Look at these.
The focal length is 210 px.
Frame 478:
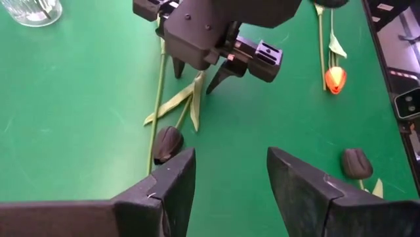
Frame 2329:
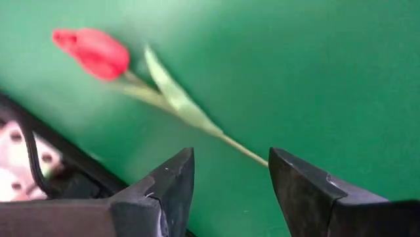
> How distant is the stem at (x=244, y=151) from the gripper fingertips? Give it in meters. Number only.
0.124
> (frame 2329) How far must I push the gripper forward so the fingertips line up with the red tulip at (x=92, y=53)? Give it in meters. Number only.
0.065
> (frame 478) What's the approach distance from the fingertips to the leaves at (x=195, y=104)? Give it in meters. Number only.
0.194
